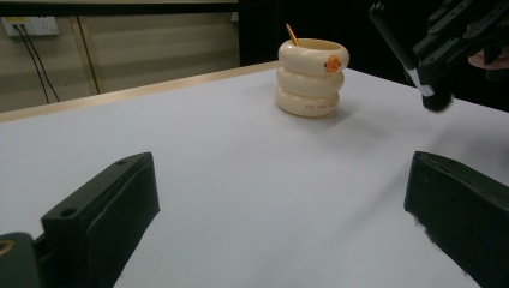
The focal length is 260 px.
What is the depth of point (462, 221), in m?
0.068
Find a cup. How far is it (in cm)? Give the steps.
Location: (313, 61)
Edges: (276, 74), (343, 81)
Apparent size = √((343 − 276)² + (81 − 74)²) = 67 px
True size ≈ 9.7 cm
Depth = focal length × true size ÷ apparent size = 260 × 9.7 ÷ 67 = 37.6 cm
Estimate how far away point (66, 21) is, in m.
1.168
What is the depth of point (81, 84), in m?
1.307
